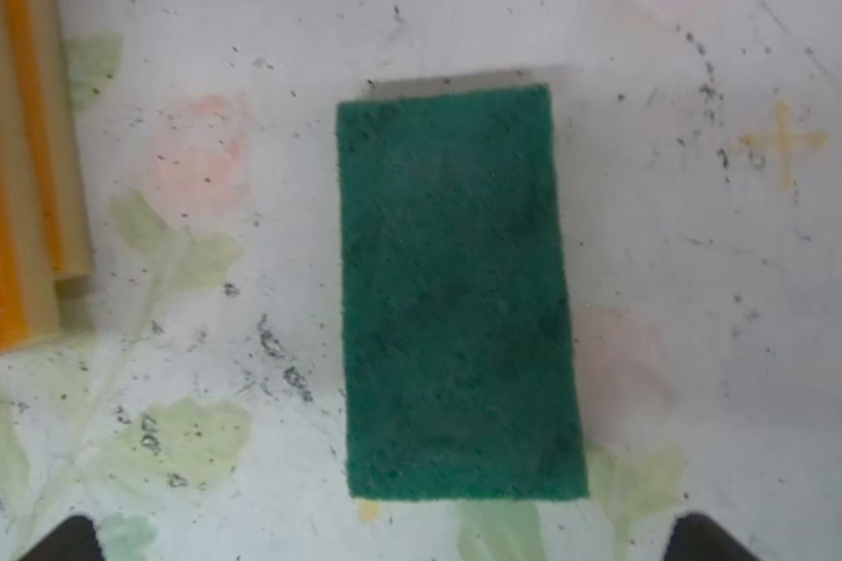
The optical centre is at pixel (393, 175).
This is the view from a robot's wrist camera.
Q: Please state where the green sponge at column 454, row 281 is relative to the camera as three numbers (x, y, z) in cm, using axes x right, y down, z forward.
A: 2.2, 1.9, 17.8
